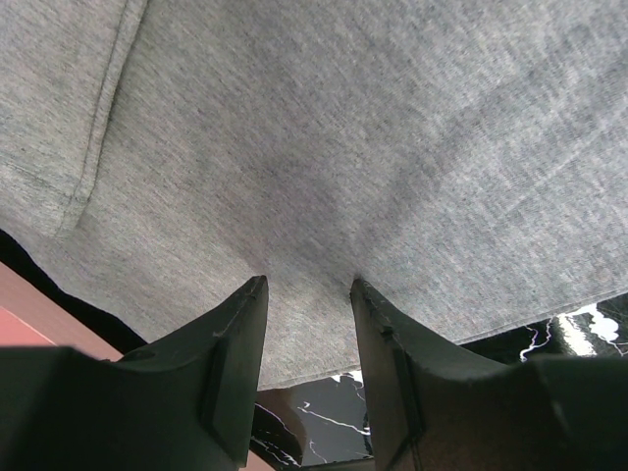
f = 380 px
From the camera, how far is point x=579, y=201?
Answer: 109 millimetres
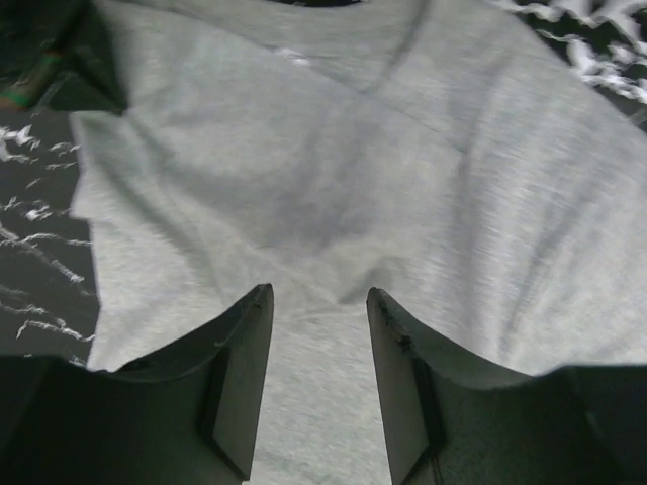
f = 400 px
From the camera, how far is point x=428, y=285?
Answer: 242 millimetres
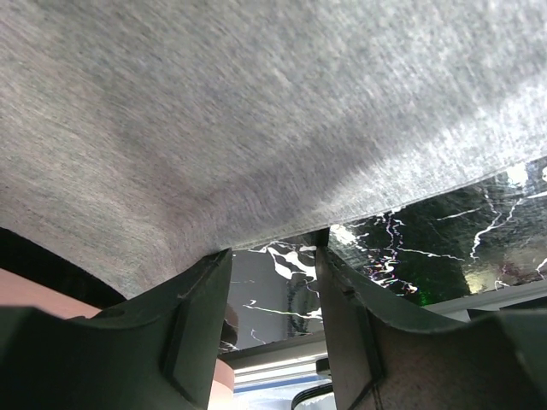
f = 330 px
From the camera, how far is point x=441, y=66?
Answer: 82 millimetres
